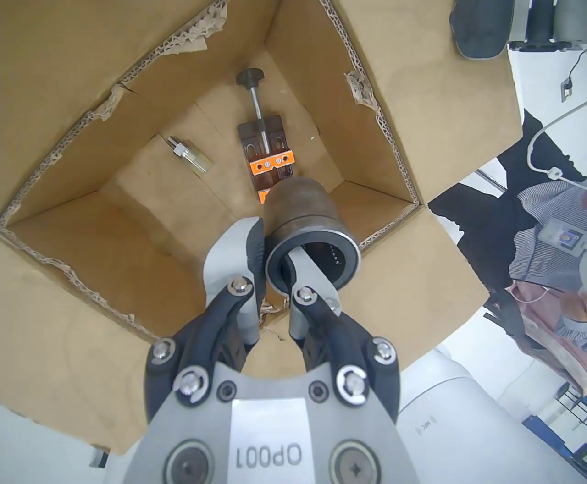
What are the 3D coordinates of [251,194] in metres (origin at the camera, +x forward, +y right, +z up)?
(0.338, -0.043, 0.068)

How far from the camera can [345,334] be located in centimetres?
7.5

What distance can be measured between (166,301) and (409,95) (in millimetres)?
326

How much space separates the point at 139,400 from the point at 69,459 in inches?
20.25

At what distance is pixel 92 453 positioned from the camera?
1.543ft

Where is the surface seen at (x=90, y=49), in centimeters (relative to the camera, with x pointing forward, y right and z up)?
(11.3, -10.9, 10.9)

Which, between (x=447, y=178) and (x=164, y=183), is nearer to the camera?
(x=447, y=178)

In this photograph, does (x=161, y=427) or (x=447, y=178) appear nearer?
(x=161, y=427)

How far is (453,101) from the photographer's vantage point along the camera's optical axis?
17.6 centimetres

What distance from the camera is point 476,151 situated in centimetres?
19.8

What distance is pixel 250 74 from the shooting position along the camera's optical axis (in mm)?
247

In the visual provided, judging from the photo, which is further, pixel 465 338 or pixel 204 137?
pixel 465 338

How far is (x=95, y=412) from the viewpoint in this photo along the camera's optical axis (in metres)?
0.194

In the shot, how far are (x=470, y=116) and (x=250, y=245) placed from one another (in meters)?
0.228

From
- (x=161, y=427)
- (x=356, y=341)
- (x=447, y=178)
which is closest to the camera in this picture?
(x=161, y=427)

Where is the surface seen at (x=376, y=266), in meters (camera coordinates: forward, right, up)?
(0.221, 0.099, -0.029)

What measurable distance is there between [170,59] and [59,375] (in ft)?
0.910

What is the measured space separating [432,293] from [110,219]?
0.384 meters

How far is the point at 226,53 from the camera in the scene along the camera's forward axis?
0.676 feet

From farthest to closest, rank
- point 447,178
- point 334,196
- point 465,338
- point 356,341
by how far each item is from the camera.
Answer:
point 465,338
point 334,196
point 447,178
point 356,341

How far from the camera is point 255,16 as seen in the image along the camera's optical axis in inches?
6.88

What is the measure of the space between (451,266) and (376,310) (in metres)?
0.088

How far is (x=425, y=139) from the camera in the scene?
188mm
